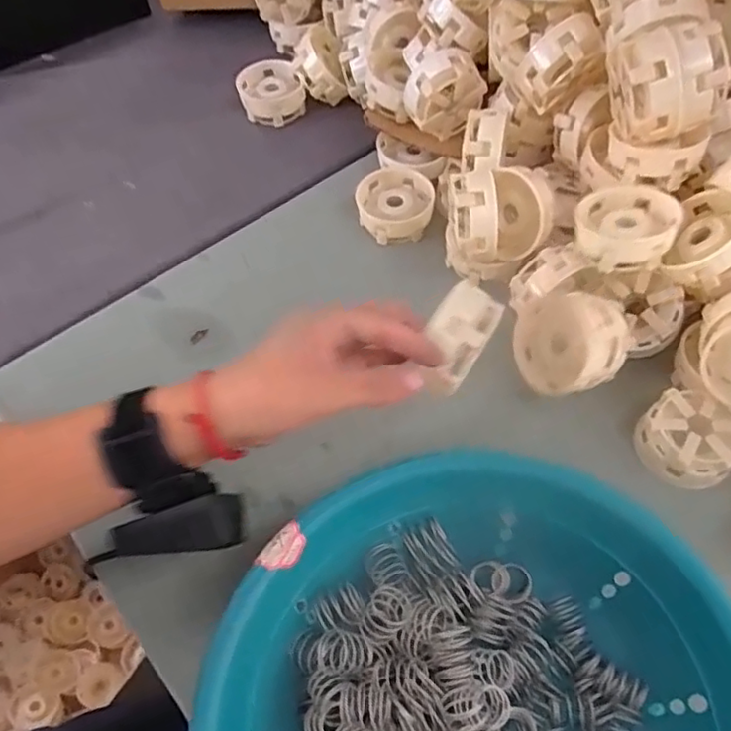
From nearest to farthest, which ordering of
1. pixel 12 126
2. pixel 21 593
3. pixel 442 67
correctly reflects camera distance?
1. pixel 442 67
2. pixel 12 126
3. pixel 21 593

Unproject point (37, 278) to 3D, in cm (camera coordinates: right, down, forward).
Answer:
(-27.8, -7.1, 53.6)

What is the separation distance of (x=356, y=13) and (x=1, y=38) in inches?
16.84

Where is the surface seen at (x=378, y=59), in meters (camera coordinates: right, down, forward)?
(0.014, -0.274, 0.577)

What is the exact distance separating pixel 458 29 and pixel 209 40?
1.092 ft

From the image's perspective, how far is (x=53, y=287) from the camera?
20.74 inches

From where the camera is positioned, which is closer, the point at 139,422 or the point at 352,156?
the point at 139,422

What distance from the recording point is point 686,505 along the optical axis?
396 mm

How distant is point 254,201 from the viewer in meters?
0.57

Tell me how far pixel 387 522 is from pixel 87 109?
0.57m

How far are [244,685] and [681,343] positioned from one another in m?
0.38

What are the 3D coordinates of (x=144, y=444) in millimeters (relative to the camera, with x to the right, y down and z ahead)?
(-114, 42, 313)

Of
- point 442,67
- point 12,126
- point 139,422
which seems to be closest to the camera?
point 139,422

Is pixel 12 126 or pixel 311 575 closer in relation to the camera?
pixel 311 575

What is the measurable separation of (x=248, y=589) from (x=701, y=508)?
0.995 feet

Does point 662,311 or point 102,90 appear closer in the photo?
point 662,311

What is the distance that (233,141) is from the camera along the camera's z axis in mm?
638

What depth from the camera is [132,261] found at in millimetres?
542

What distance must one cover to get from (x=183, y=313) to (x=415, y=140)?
0.839ft

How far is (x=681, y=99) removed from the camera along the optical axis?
1.298 feet

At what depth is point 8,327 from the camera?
51.0cm

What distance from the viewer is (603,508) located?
1.005ft

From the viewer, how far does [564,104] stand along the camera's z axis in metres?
0.49
